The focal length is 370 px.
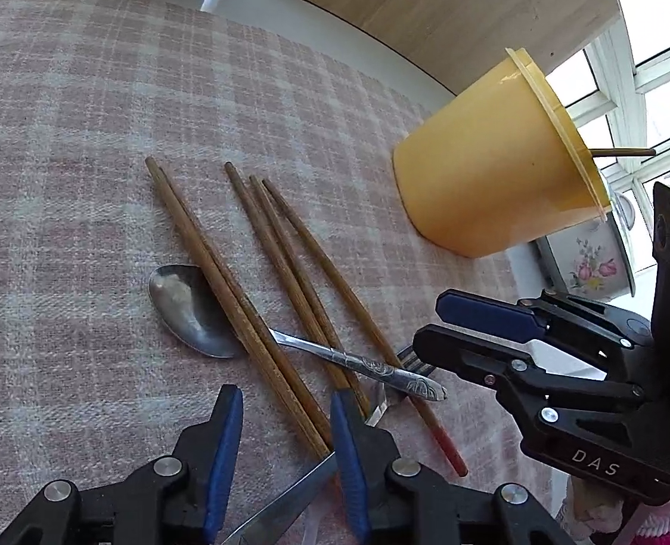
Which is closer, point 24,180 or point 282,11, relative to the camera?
point 24,180

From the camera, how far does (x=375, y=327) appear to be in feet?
0.649

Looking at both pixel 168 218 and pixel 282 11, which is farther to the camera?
pixel 282 11

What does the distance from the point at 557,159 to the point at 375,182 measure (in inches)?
5.10

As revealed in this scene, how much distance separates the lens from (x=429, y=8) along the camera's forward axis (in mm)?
389

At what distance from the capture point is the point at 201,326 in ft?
0.436

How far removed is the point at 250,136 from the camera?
19.4cm

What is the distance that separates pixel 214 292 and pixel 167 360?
0.033 meters

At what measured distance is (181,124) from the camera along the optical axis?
0.165 m

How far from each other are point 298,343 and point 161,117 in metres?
0.130

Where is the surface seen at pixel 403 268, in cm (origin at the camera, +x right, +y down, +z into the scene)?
(4.6, -0.3, 24.5)

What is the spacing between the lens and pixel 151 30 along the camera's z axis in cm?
17.5

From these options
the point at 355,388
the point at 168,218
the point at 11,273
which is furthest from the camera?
the point at 355,388

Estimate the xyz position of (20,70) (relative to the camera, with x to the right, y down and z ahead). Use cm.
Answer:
(-14.7, -10.7, 11.1)

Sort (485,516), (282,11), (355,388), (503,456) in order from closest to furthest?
(485,516) < (355,388) < (503,456) < (282,11)

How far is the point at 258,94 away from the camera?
0.701 feet

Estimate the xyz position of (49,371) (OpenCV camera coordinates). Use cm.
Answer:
(-9.4, 3.2, 9.3)

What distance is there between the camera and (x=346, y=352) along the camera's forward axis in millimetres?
169

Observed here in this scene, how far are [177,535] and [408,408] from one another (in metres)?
0.165

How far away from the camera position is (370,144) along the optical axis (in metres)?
0.278

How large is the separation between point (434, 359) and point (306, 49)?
0.269 metres

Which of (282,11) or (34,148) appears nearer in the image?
(34,148)
